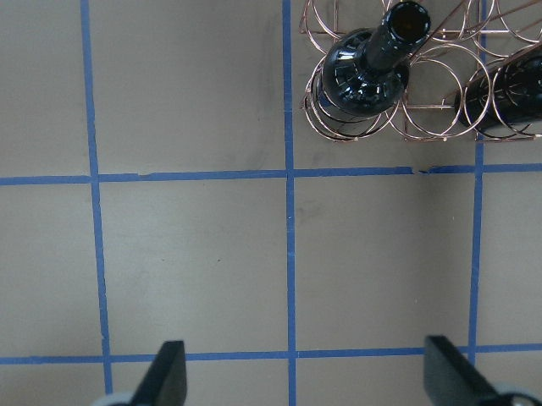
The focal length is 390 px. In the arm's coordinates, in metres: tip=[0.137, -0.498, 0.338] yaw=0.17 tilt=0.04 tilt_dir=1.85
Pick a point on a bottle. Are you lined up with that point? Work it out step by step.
Bottle: at (364, 76)
Spot straight below the gripper: (284, 234)
Offset right in the image ≈ 0.059 m
Offset up in the image ≈ 0.146 m
Image right, in the arm's axes = (cos(yaw), sin(yaw)) = (cos(0.17), sin(0.17)) = (0.986, 0.169)
Image up, in the arm's axes = (-sin(yaw), cos(yaw)) = (-0.169, 0.986)
Move = offset right * image right + offset up * image up = 0.059 * (0.986, 0.169) + 0.146 * (-0.169, 0.986) = (0.033, 0.154) m
Target = tip + move = (0.137, -0.498) + (0.033, 0.154) = (0.170, -0.344) m
Distance to move = sqrt(0.033^2 + 0.154^2) = 0.157 m
Lined up (within 0.02 m)? 0.157 >= 0.02, so no
